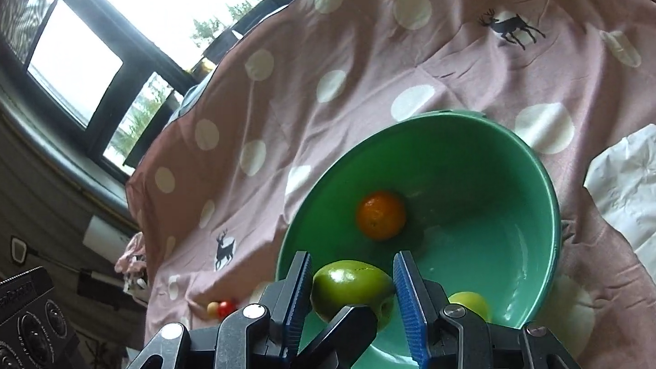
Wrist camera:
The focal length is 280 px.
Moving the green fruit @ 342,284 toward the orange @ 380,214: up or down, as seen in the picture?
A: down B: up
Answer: B: up
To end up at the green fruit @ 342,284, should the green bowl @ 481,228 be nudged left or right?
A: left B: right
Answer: A: left
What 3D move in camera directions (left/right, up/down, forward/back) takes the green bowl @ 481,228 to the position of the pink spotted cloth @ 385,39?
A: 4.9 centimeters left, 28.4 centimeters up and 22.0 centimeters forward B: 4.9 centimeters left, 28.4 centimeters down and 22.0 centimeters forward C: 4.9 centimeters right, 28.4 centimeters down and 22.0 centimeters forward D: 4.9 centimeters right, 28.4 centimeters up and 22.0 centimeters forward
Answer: A: 4.9 centimeters left, 28.4 centimeters up and 22.0 centimeters forward
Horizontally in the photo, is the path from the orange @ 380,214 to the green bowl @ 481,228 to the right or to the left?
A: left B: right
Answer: B: right
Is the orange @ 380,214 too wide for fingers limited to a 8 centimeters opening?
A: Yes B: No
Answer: B: No
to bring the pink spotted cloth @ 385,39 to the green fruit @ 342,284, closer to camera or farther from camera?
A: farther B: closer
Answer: B: closer
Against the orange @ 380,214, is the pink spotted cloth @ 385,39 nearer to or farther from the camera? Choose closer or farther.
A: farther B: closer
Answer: A: farther
